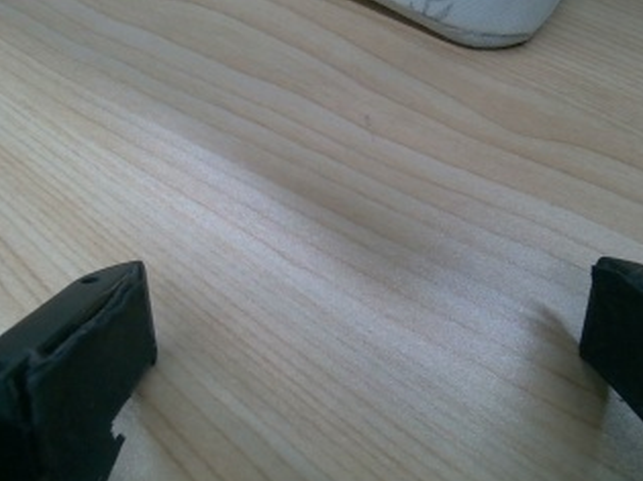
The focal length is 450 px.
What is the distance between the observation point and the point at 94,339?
6.4 cm

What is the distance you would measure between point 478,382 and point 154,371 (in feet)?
0.23

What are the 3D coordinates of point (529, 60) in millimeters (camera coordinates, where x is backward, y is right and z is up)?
(-137, 65, 57)

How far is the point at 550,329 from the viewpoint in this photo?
99 mm

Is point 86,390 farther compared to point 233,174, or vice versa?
point 233,174

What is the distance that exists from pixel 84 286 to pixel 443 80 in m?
0.11

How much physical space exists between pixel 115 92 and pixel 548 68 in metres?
0.13

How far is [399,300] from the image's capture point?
4.05 inches

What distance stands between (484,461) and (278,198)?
7.6cm

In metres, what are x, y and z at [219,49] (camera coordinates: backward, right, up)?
(-0.141, -0.032, 0.060)

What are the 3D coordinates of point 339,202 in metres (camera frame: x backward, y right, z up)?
(-0.115, 0.005, 0.010)

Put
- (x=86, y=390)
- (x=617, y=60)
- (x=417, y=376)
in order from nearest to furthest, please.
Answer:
1. (x=86, y=390)
2. (x=417, y=376)
3. (x=617, y=60)

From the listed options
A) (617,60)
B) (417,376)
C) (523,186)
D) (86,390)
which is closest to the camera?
(86,390)

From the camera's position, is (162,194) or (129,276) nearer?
(129,276)

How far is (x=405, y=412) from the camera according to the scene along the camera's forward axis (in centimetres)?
9.2

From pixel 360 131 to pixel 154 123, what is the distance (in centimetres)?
5.9

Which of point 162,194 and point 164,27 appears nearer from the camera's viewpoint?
point 162,194

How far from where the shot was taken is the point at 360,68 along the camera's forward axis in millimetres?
136

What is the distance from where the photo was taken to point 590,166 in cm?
11.9

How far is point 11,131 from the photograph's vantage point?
0.13 metres

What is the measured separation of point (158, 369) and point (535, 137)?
0.12 meters

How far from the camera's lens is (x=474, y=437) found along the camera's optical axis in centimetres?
9.0

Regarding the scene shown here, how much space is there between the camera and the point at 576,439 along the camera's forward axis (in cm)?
8.9
